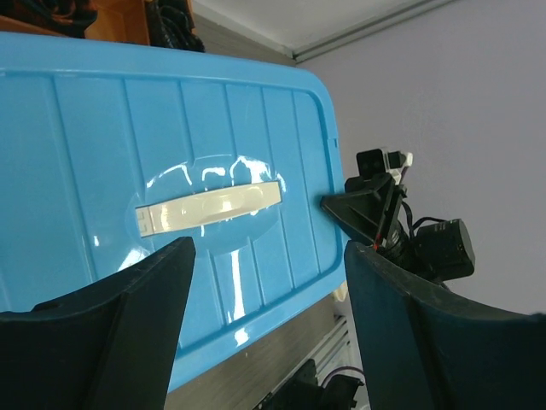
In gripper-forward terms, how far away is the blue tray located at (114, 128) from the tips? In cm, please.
8.9 cm
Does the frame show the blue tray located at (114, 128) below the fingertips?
no
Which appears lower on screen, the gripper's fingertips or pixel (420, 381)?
pixel (420, 381)
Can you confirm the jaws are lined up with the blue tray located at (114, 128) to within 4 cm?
no
